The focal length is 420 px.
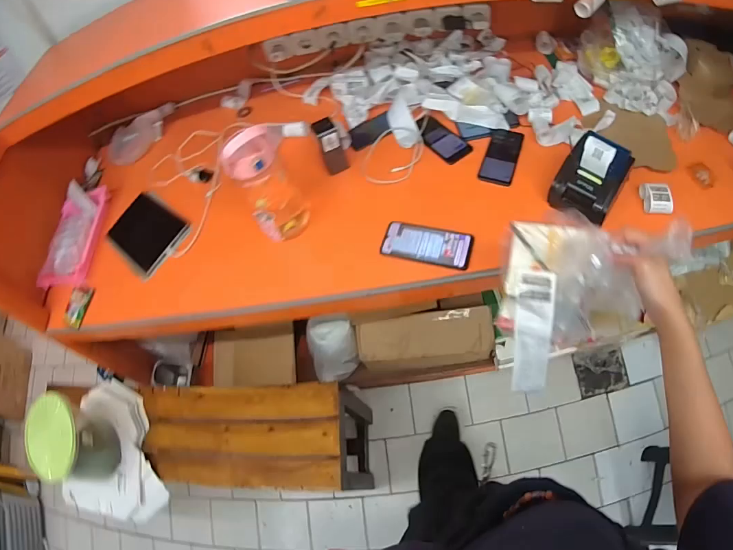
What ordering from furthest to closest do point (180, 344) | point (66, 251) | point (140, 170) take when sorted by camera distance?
point (180, 344) > point (140, 170) > point (66, 251)

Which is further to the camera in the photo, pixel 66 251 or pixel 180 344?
pixel 180 344

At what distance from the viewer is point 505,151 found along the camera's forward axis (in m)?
0.901

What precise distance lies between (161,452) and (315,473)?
492 millimetres

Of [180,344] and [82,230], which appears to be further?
[180,344]

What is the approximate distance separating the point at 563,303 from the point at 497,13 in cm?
91.5

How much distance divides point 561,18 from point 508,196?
683 millimetres

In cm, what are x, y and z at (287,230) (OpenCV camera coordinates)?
(-16.4, -9.1, 86.0)

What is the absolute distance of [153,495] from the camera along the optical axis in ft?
3.362

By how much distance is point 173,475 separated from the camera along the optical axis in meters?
1.033

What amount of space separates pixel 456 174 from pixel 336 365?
71.8cm

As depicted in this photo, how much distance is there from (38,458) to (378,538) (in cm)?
110.8

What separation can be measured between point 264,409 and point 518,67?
1172 millimetres

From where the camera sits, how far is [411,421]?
142.8 cm

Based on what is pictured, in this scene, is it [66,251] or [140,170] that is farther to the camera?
[140,170]

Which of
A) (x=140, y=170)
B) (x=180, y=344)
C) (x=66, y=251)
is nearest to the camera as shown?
(x=66, y=251)

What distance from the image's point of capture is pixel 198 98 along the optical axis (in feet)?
4.049

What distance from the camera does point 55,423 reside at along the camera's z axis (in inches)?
34.60

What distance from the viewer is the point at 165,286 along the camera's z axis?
3.071ft

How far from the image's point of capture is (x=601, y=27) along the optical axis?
864 mm

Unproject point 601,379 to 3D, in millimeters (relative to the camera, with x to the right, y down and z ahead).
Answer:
(847, 393, 1334)

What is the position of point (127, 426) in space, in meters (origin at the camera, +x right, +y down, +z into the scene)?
(-0.750, 0.481, 1.108)

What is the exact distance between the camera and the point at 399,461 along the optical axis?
54.25 inches
